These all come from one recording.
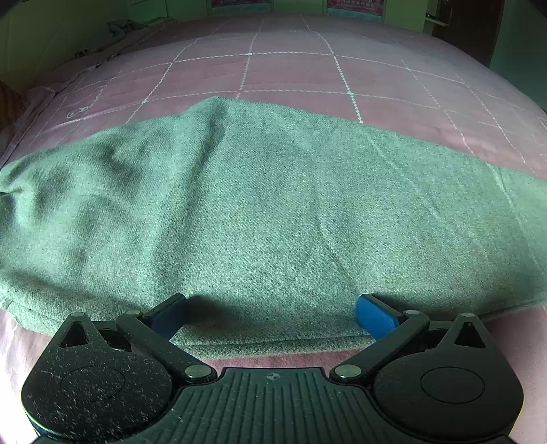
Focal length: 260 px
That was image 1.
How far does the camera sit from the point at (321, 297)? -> Around 142 millimetres
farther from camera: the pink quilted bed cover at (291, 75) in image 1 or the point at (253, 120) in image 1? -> The pink quilted bed cover at (291, 75) in image 1
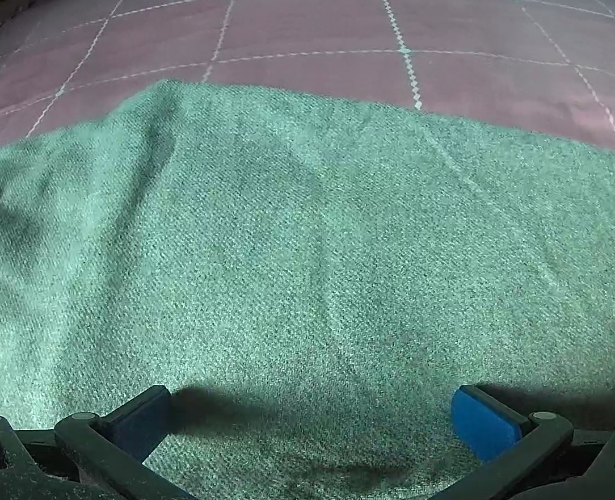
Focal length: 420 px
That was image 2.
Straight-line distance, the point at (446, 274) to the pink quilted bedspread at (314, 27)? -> Around 272 millimetres
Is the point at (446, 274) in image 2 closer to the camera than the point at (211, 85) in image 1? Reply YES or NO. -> YES
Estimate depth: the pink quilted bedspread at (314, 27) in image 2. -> Around 333 millimetres
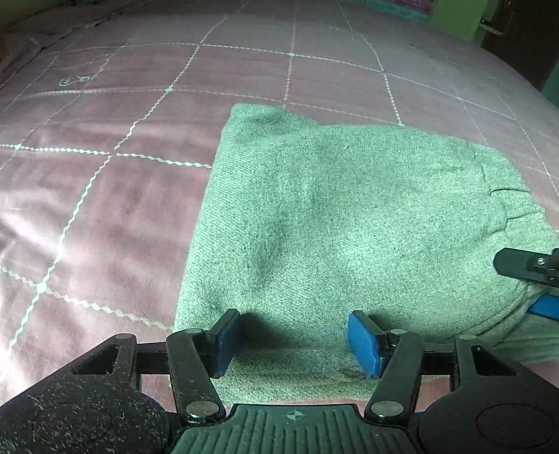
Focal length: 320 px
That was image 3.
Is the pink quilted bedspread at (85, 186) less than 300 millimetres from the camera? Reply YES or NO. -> YES
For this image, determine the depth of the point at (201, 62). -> Around 394 millimetres
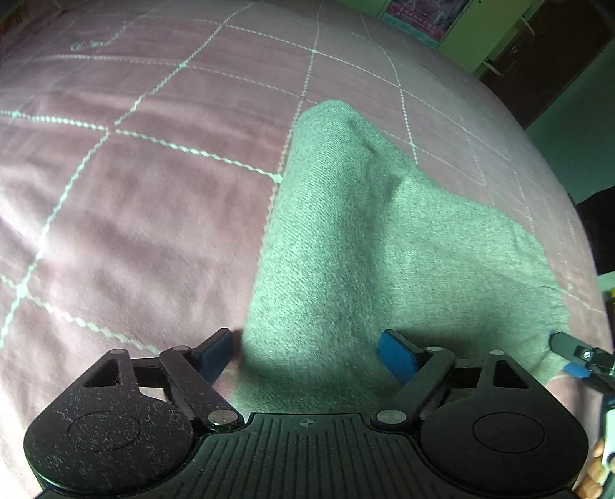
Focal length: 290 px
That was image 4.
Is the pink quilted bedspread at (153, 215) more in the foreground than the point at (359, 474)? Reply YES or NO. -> NO
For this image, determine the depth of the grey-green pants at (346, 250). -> Around 157 millimetres
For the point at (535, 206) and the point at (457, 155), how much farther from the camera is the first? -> Around 80 millimetres
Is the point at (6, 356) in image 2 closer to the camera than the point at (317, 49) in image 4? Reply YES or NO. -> YES
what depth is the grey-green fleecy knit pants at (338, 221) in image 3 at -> Around 179 millimetres
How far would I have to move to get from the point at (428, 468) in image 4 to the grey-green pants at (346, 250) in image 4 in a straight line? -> Around 123 millimetres
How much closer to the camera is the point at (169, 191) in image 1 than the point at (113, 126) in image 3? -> 90 millimetres
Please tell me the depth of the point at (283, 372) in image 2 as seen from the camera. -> Around 143 millimetres
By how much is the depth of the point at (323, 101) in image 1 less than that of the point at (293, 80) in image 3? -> 101 millimetres
